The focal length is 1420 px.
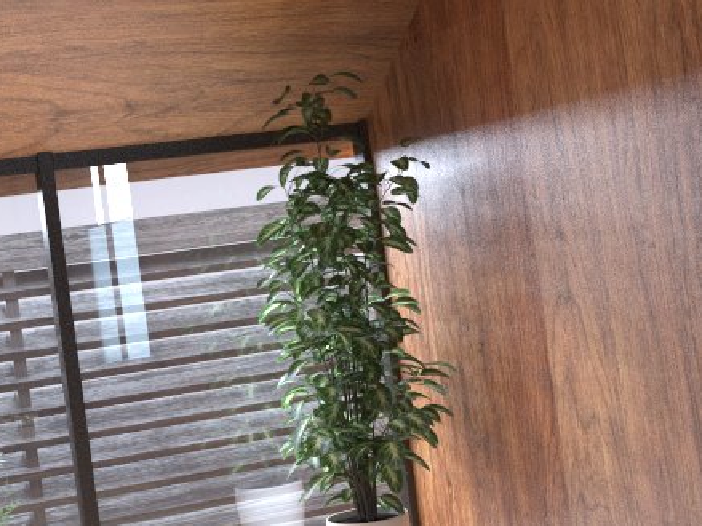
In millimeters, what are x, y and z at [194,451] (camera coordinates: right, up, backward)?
(-539, -648, -4853)

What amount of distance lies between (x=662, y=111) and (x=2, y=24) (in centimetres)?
187

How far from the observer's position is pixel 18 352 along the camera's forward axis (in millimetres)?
4620

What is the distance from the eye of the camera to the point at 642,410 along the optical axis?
12.5 ft

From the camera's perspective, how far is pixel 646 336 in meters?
3.74

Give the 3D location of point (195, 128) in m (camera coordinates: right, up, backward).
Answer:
(-0.53, 0.46, -4.82)

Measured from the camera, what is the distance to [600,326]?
3.93 m

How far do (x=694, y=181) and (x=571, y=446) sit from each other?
997 millimetres

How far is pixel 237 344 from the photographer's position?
194 inches

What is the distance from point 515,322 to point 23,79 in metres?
1.68

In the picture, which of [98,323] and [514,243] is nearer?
[514,243]

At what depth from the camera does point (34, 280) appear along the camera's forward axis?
465 centimetres

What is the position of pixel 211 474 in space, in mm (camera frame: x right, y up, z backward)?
(-480, -727, -4876)

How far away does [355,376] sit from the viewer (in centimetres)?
452

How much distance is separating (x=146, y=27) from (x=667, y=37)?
160 centimetres

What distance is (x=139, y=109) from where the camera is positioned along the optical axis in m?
4.62

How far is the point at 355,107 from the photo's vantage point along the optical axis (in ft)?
16.5

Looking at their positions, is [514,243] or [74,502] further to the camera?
[74,502]

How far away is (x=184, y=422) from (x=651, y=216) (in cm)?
190

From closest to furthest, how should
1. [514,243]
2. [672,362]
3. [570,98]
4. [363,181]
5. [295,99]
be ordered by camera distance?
1. [672,362]
2. [570,98]
3. [514,243]
4. [363,181]
5. [295,99]

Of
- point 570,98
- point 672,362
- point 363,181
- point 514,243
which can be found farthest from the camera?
point 363,181

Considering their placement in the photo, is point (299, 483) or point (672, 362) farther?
point (299, 483)

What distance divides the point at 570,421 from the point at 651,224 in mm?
736
